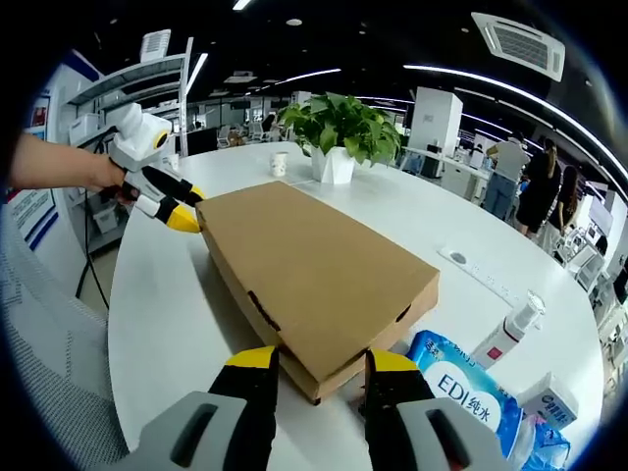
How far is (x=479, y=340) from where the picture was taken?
20.8cm

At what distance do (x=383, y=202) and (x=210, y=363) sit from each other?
0.549 meters

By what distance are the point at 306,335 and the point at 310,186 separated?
554mm

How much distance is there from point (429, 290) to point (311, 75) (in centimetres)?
649.4

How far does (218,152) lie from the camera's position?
1.165 m

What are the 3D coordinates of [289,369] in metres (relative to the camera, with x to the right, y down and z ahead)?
(-0.020, 0.075, 0.117)

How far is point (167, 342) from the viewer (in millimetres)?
174

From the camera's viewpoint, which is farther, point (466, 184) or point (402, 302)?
point (466, 184)

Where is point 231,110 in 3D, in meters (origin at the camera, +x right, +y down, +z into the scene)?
(-2.855, -4.514, 4.972)

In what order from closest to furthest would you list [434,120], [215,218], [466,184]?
[215,218] → [466,184] → [434,120]

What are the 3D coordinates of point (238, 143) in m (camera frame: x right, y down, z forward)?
(-1.999, -2.650, 4.257)

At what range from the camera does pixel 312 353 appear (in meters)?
0.103

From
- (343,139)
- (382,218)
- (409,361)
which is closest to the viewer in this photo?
(409,361)

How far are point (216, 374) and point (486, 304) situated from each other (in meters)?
0.400

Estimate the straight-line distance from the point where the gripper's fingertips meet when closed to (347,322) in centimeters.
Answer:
1.5

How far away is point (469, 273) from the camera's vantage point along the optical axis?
1.080ft

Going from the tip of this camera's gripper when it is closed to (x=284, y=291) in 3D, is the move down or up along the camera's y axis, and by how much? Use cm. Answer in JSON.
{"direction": "up", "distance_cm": 2.9}

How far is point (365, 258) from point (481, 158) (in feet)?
18.068

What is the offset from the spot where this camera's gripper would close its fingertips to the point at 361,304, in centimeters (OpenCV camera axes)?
(1.5, -2.1, 0.5)

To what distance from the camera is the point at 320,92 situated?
514.6 centimetres

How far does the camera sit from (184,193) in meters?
0.256

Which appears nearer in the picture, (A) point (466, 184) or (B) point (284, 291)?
(B) point (284, 291)

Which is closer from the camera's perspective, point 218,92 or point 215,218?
point 215,218

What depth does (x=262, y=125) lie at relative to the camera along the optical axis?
15.025 ft

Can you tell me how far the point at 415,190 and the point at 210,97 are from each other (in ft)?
23.062

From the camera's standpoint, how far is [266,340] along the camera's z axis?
134 millimetres

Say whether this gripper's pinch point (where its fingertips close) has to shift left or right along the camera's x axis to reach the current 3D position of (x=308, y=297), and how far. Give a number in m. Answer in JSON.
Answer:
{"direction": "left", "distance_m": 0.019}
